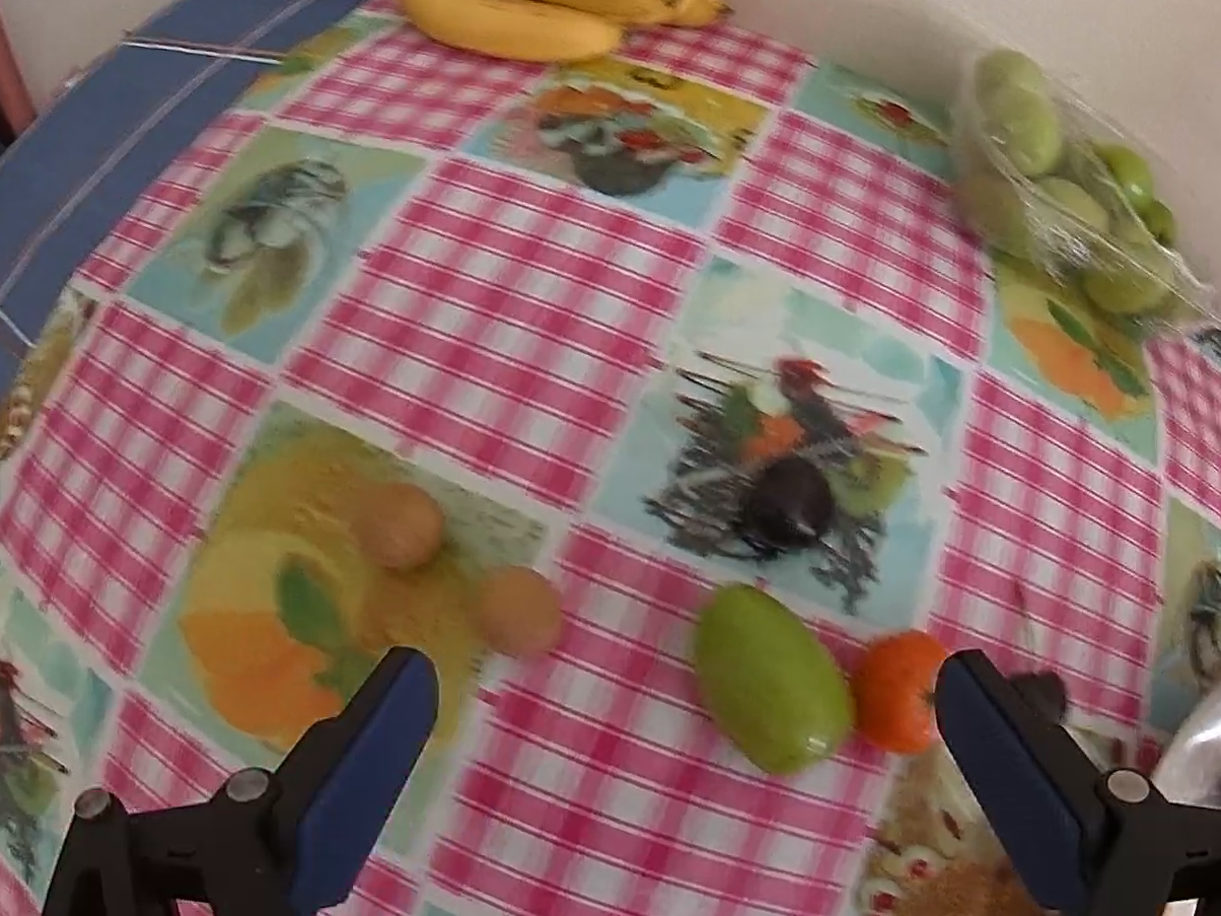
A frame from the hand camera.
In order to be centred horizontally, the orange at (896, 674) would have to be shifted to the left.
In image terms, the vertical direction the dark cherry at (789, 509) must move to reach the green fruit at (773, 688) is down.
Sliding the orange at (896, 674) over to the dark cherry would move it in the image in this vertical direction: up.
